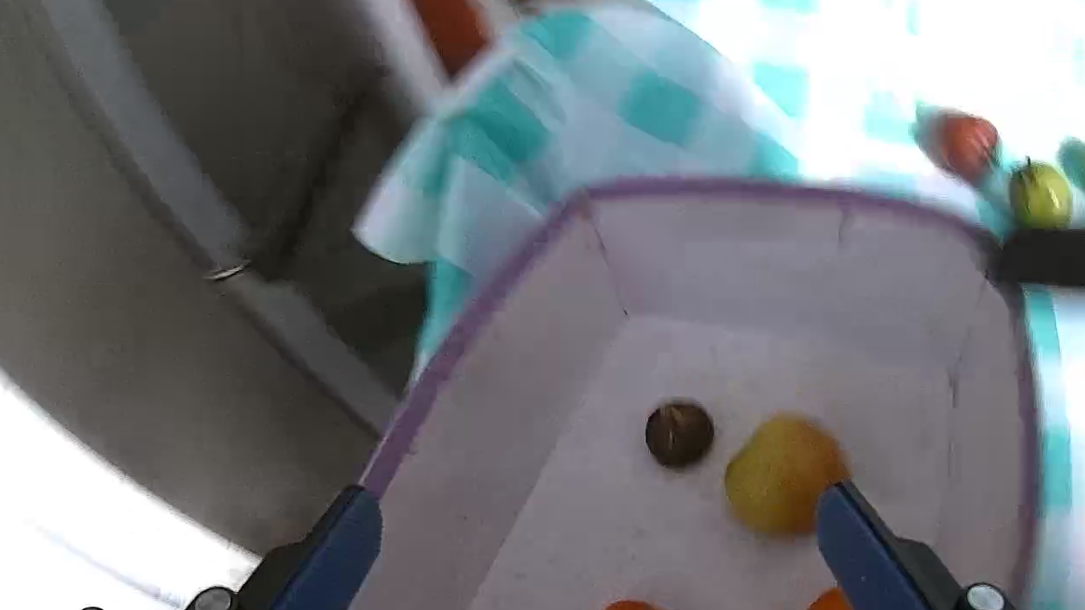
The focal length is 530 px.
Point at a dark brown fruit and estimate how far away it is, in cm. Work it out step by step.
Location: (677, 429)
Opposite edges: (648, 449), (710, 418)
Size in the image = √((710 - 648)² + (449 - 418)²) = 69 px
Real size ≈ 4.0 cm
Depth = focal length · real size / size in the image = 530 · 4.0 / 69 = 30.7 cm
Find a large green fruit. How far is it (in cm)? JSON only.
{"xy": [1041, 195], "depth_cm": 30.9}
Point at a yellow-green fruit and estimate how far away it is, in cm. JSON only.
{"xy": [791, 460], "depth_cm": 23.9}
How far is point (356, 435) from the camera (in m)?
0.644
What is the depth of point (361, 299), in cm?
58.9
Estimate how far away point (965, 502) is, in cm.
21.2
